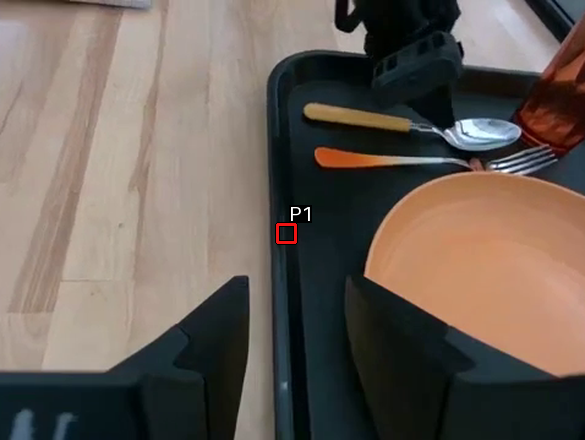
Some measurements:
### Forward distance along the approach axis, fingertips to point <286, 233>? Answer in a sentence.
The fingertips would draw level with point <286, 233> after a forward move of 17.0 cm.

